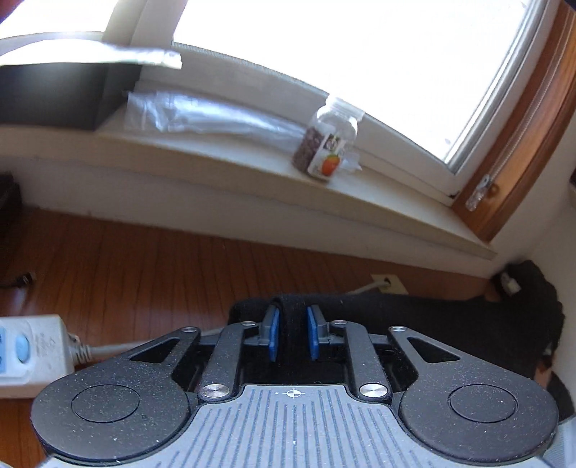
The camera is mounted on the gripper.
What distance separates the point at (x=382, y=155) from the camera?
1: 224 millimetres
2: 431 millimetres
3: 829 millimetres
Answer:
2
What distance separates the point at (x=288, y=164) from the camera?
1: 166 millimetres
2: 260 millimetres
3: 406 millimetres
4: 106 millimetres
Answer:
2
What distance separates the point at (x=253, y=230) from the camera?
1: 321 millimetres
2: 185 millimetres
Answer:
1
What distance separates the point at (x=174, y=148) from the camera?
1: 124 millimetres
2: 184 millimetres
Answer:
2
What distance separates the point at (x=288, y=215) from the camera?
1: 323 millimetres
2: 208 millimetres
Answer:
1
What distance separates the point at (x=298, y=243) from the camera?
1: 363 millimetres
2: 861 millimetres
3: 559 millimetres
Answer:
1
Estimate how far from the lens the point at (x=207, y=269) is.
1: 186 millimetres
2: 260 millimetres
3: 365 millimetres
4: 132 millimetres
Answer:
2
Please determine how far apart the point at (x=174, y=148) and the point at (x=253, y=230) are.
1: 154 millimetres
2: 92 millimetres
3: 55 millimetres
Answer:
1
